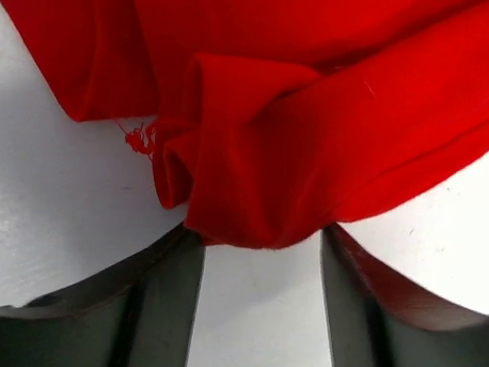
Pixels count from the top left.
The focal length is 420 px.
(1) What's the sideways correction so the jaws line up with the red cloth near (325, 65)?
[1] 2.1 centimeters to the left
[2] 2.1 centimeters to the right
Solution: 2
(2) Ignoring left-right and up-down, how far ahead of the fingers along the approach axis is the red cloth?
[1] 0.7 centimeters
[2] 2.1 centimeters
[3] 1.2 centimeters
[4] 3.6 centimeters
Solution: 4
